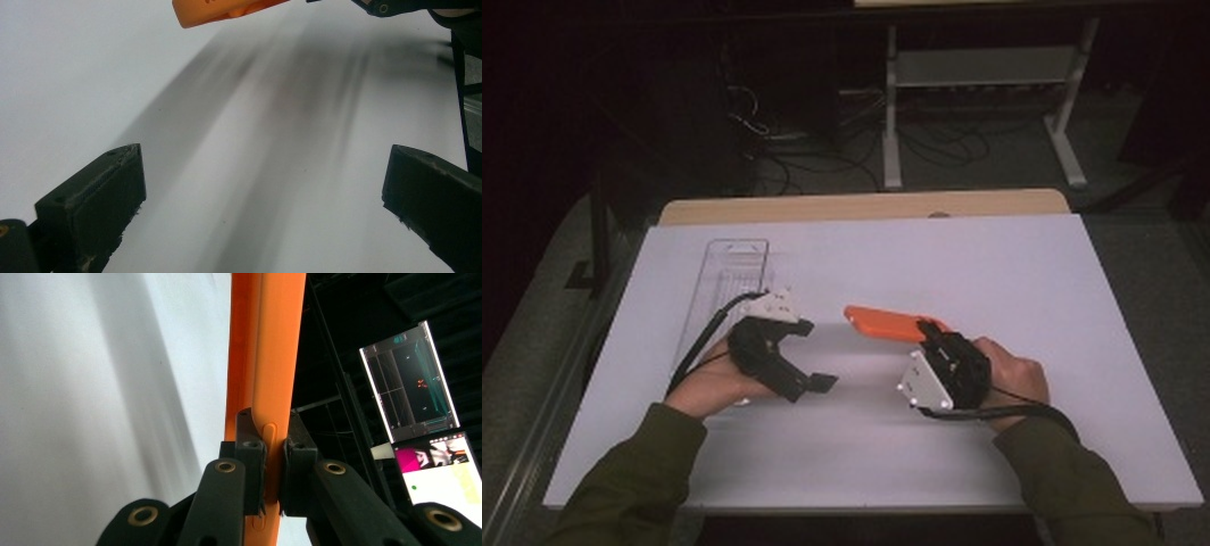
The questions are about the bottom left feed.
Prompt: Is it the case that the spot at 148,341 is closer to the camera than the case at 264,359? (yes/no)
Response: No

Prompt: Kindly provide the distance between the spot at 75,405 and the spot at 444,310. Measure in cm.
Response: 166.1 cm

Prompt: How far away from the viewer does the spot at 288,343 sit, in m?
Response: 0.072 m

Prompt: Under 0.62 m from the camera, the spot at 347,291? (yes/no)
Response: No

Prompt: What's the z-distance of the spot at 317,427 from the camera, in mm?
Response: 1598 mm

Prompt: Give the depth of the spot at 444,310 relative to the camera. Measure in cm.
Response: 124.8 cm

